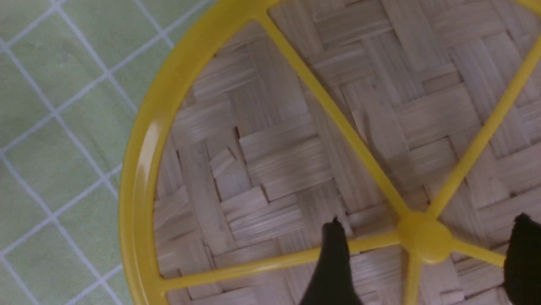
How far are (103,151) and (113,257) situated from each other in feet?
0.17

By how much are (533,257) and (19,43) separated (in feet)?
0.75

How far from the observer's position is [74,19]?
0.19m

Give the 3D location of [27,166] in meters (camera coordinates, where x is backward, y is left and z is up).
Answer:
(-0.191, 0.121, -0.005)

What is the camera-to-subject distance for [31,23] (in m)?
0.19

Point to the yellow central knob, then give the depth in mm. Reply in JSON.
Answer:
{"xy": [424, 241], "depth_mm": 159}

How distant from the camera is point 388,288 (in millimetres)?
167

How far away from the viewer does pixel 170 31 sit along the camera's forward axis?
0.611ft

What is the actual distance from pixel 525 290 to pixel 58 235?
0.638ft

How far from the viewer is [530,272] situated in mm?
94

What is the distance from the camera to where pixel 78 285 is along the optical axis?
0.629ft

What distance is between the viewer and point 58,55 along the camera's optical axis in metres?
0.19

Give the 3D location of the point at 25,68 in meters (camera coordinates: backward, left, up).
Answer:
(-0.190, 0.122, 0.043)

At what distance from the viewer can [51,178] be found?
191 millimetres
